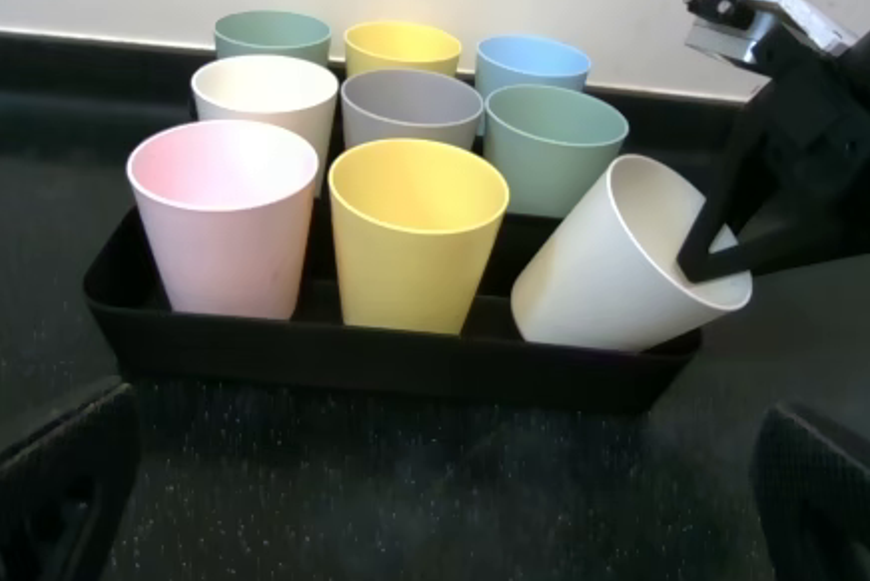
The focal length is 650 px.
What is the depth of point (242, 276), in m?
0.263
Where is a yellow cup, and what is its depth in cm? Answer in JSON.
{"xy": [416, 190], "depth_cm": 30.2}
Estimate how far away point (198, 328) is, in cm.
25.8
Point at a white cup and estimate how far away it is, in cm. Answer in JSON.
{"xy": [607, 296], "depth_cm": 25.4}
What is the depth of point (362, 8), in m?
0.461
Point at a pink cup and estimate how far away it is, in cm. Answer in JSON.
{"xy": [220, 172], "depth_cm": 29.7}
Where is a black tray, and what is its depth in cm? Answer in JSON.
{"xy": [314, 352], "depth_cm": 26.6}
